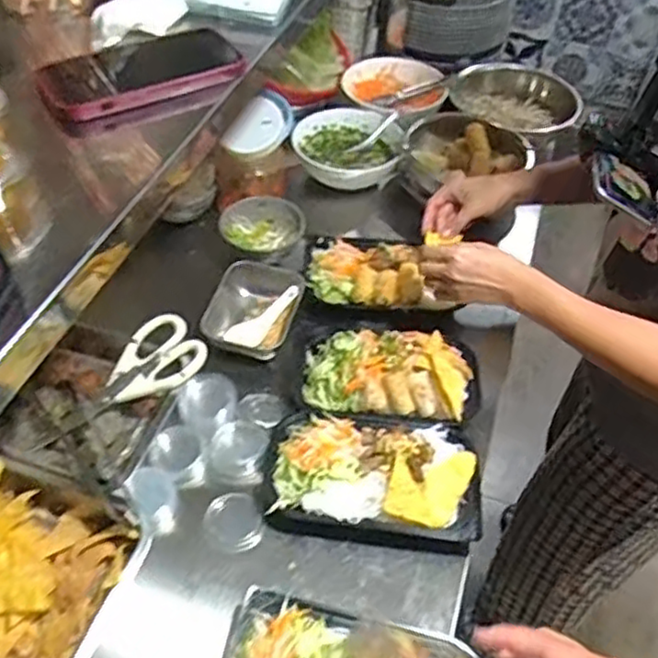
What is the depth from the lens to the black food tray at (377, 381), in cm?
81.8
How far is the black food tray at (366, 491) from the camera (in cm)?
73.2
